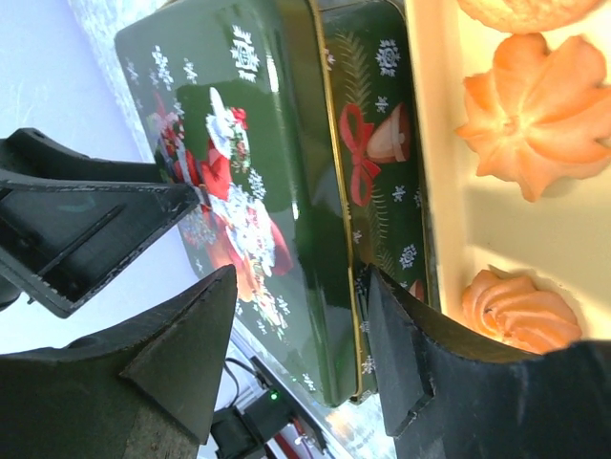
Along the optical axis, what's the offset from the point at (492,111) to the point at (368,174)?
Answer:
around 2.4 centimetres
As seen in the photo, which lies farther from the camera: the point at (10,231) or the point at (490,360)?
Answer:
the point at (10,231)
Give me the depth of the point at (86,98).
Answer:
around 58.2 centimetres
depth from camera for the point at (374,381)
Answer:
around 16.6 centimetres
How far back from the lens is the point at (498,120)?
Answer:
around 10.5 centimetres
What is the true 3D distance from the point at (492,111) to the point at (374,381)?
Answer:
around 11.9 centimetres
